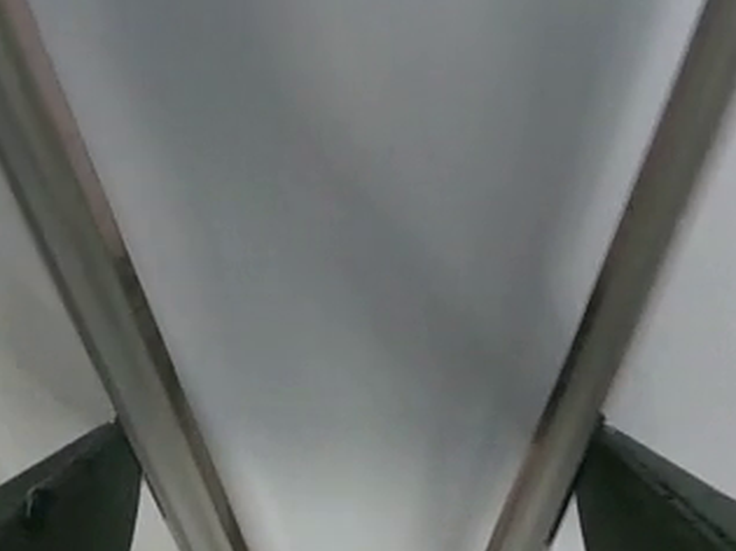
What distance separates the surface at column 125, row 206 from the camera? In cm, please.

13.2 centimeters

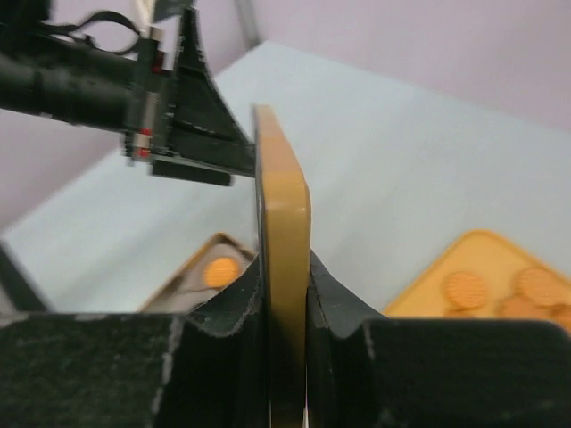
What distance separates the surface at column 229, row 184 from the camera? In cm, please.

35.4 centimeters

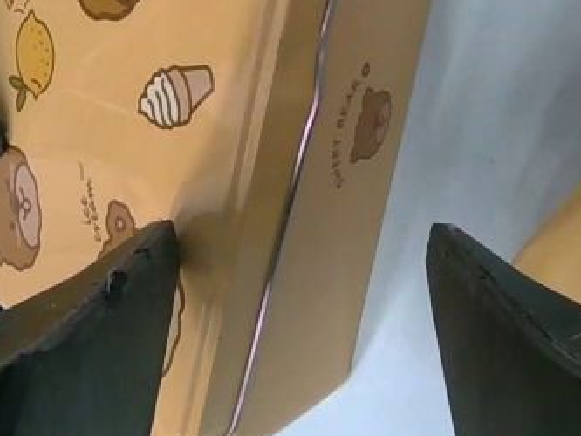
What distance separates the surface at column 332, row 145 from the camera? In cm, please.

15.0 centimeters

